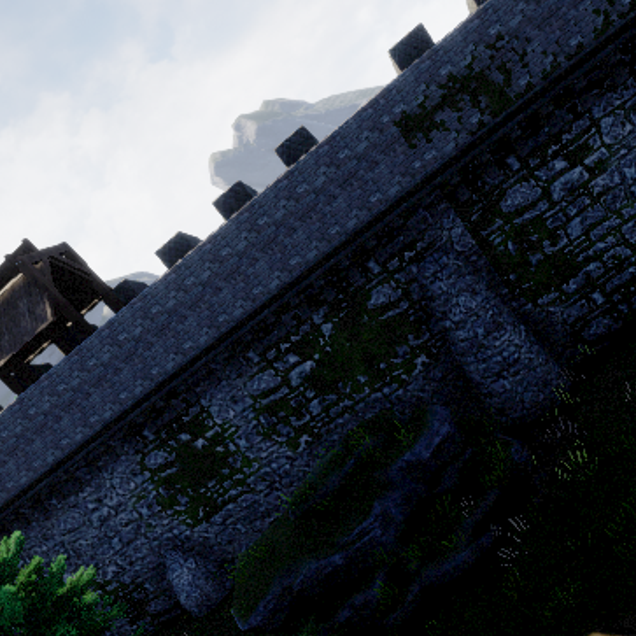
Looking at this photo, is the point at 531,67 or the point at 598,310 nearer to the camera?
the point at 531,67

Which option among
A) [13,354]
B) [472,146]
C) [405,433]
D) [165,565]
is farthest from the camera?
[165,565]

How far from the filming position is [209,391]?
1934 centimetres

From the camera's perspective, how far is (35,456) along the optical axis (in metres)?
20.1

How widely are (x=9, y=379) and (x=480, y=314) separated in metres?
19.0

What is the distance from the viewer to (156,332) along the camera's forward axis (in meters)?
18.3

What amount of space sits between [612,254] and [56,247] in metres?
18.9

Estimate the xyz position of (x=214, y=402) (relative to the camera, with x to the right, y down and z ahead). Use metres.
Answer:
(-3.57, 3.00, 19.46)

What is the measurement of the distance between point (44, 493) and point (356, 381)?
1238cm

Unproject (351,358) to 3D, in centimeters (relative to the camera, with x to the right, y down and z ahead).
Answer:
(112, 142, 1856)

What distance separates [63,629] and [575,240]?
17.2 meters

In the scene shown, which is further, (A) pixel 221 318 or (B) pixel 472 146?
(A) pixel 221 318

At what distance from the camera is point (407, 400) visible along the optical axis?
18.8 m

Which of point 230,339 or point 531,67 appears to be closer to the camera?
point 531,67

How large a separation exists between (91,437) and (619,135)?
62.9 feet

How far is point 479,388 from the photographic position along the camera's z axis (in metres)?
17.4

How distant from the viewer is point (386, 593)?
13312 millimetres

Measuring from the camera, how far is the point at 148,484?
20.7 m

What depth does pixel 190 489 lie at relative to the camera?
20.6 metres

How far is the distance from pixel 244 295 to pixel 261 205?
9.11 feet

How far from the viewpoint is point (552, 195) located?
1657 cm

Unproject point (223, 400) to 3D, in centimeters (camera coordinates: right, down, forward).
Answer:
(-326, 293, 1940)

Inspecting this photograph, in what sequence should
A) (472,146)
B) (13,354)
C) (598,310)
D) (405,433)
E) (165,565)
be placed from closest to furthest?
(405,433) → (472,146) → (598,310) → (13,354) → (165,565)
